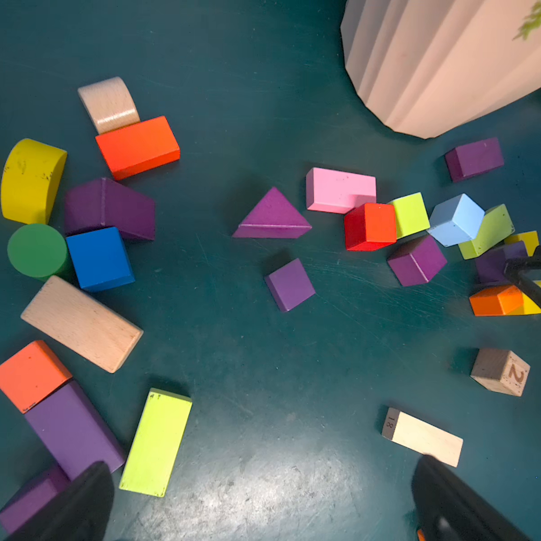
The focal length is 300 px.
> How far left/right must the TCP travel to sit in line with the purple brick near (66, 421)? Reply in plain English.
Just about 11.9 cm to the left.
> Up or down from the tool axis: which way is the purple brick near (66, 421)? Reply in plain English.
Shift down.
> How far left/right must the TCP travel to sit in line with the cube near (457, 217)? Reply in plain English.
Just about 17.1 cm to the right.
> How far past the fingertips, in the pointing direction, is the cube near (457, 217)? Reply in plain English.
Estimated 20.1 cm.
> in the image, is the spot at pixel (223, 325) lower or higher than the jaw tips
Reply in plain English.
In the image, the spot at pixel (223, 325) appears higher than the jaw tips.
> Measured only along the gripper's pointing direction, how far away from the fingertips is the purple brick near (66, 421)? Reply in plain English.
Around 7.1 cm forward.
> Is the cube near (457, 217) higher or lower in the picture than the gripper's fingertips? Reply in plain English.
The cube near (457, 217) is higher in the picture.
